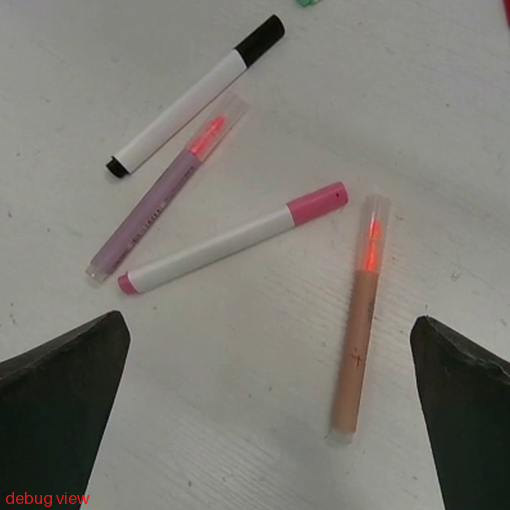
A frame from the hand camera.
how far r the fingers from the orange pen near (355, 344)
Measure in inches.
3.8 inches

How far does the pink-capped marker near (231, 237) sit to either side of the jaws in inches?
Left by 0.9 inches

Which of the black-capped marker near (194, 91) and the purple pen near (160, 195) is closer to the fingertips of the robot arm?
The purple pen

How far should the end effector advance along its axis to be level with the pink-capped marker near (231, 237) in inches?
3.6 inches

